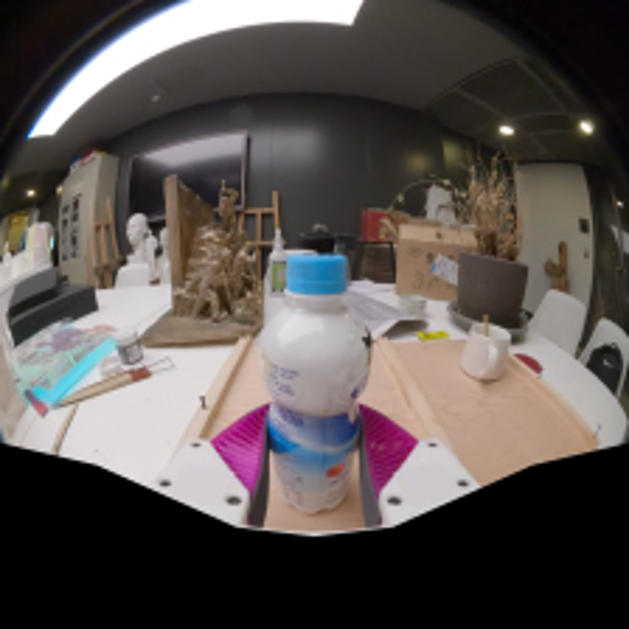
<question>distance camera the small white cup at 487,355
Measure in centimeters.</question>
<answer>32.6</answer>
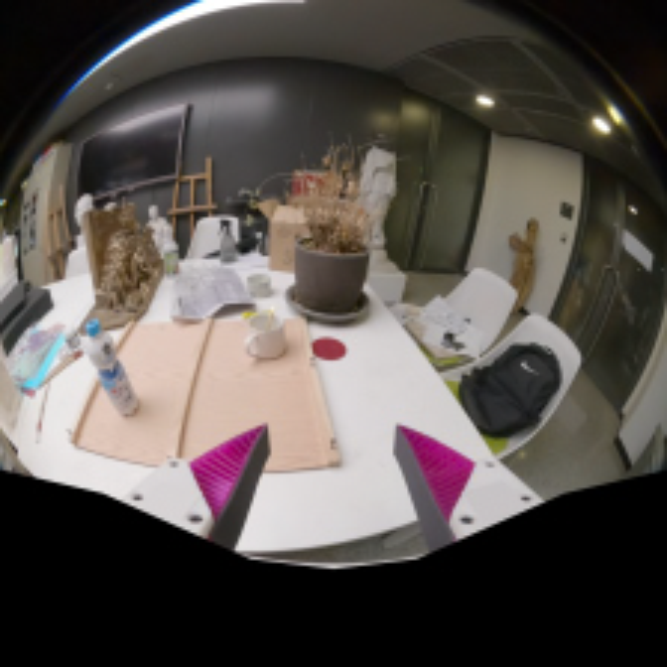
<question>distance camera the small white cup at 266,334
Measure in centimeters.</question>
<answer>55.5</answer>
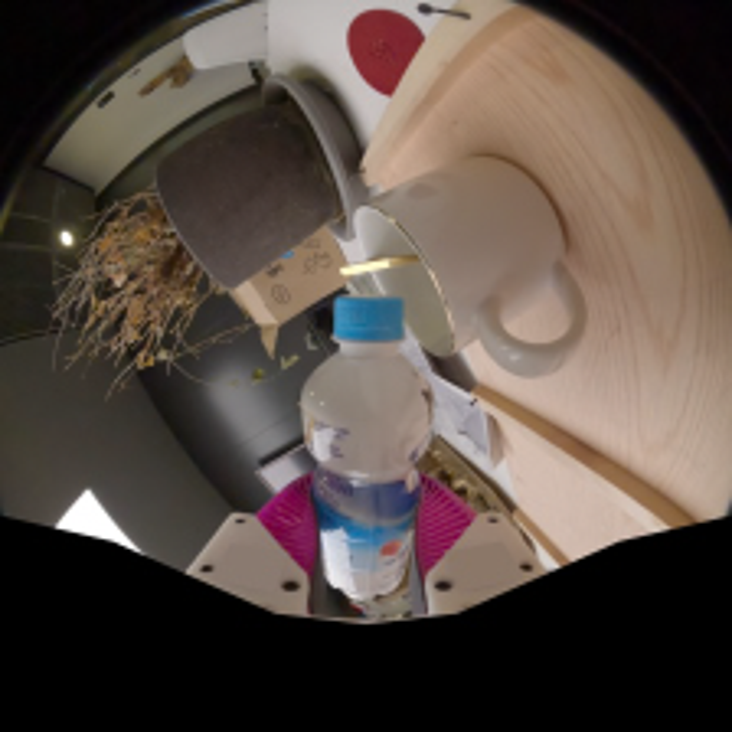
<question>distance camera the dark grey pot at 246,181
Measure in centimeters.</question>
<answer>21.3</answer>
